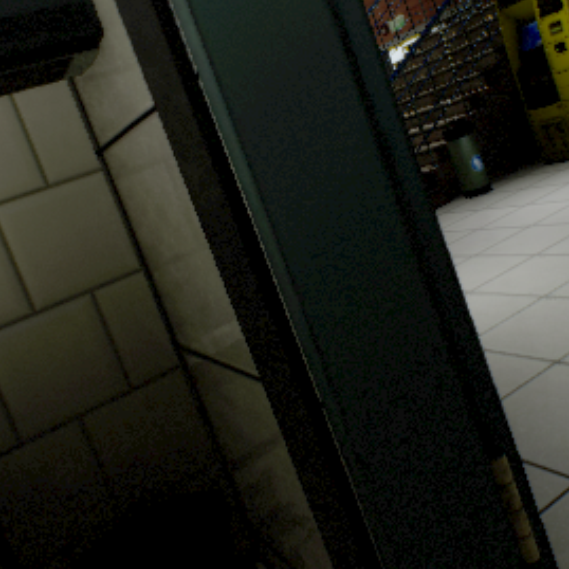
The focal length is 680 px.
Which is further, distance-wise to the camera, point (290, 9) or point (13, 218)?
point (13, 218)

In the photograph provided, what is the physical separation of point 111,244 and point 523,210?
3.82m

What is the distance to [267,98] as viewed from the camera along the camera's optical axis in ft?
2.87

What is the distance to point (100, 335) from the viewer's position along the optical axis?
1584mm

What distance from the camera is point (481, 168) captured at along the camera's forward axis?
5.92 meters

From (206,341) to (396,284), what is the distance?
0.55 meters

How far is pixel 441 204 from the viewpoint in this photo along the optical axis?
6.15 m

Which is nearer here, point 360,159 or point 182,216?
point 360,159

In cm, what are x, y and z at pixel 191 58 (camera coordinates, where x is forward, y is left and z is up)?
(88, 12, 31)

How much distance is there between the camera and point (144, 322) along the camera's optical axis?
1.62m

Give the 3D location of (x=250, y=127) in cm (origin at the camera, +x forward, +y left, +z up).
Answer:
(87, 4, 21)

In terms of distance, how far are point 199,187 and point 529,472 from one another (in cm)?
127

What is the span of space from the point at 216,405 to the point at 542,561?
72cm

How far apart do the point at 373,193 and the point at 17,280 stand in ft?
2.97

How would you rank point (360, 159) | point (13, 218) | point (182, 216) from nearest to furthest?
point (360, 159) < point (182, 216) < point (13, 218)

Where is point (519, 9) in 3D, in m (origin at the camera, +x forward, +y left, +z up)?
(5.79, -2.12, 2.50)

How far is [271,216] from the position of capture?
883 millimetres

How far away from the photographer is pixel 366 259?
945mm

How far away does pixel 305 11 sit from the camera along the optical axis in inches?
35.2

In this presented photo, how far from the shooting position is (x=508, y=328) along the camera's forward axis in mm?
2755

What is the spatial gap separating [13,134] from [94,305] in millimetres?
418

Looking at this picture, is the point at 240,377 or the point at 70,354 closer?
the point at 240,377

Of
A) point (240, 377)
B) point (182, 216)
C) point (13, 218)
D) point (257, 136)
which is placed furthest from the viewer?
point (13, 218)
